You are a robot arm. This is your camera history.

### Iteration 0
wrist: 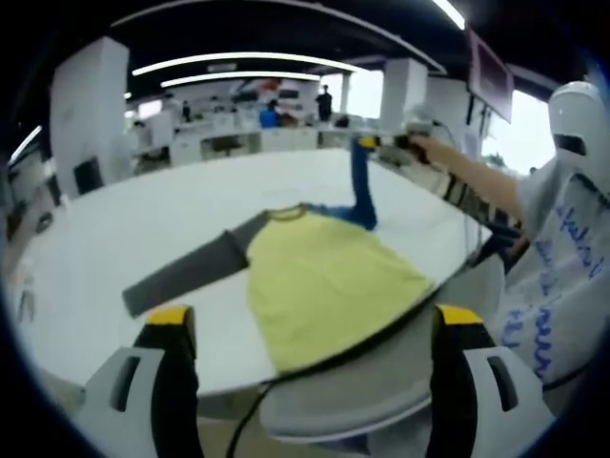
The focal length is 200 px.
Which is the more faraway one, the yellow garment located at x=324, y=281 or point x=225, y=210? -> point x=225, y=210
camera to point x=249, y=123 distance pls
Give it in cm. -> about 231.9 centimeters
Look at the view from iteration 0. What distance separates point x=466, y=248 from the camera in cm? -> about 51.1 centimeters
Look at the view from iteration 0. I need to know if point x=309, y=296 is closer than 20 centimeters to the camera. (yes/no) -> no

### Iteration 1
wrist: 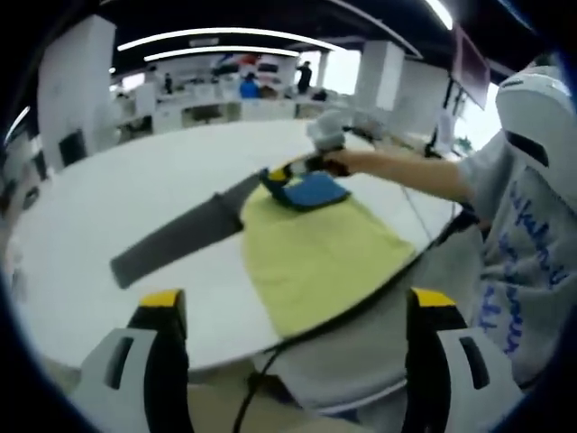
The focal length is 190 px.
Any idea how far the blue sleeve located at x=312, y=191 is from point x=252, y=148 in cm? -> about 37.9 centimeters
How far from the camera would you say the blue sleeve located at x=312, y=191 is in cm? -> about 53.8 centimeters

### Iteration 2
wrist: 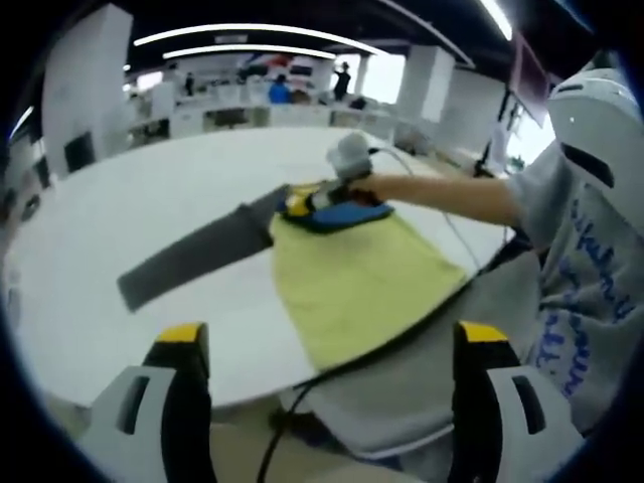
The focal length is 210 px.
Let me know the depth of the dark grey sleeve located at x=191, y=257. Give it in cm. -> about 32.5 centimeters

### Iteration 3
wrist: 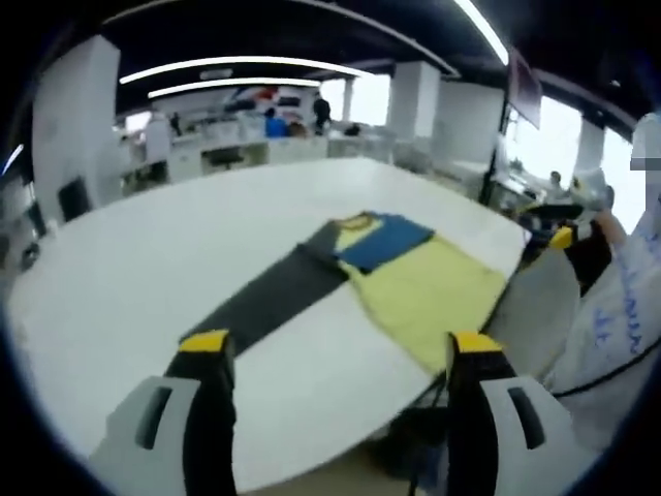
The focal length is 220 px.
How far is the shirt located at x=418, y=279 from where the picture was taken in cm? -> about 42.4 centimeters
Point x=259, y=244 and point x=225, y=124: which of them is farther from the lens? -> point x=225, y=124
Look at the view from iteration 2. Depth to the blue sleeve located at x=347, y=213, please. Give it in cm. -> about 49.9 centimeters
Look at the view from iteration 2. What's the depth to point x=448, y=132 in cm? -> about 423.2 centimeters
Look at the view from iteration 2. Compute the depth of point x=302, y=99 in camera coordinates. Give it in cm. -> about 227.3 centimeters
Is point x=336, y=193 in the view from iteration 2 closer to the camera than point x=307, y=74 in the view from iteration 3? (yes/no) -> yes
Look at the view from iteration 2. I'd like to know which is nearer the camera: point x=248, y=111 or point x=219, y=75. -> point x=248, y=111
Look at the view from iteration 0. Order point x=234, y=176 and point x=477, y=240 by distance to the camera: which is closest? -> point x=477, y=240
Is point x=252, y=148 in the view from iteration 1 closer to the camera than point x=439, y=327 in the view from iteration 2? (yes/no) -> no
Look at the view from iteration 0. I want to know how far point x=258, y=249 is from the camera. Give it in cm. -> about 45.5 centimeters
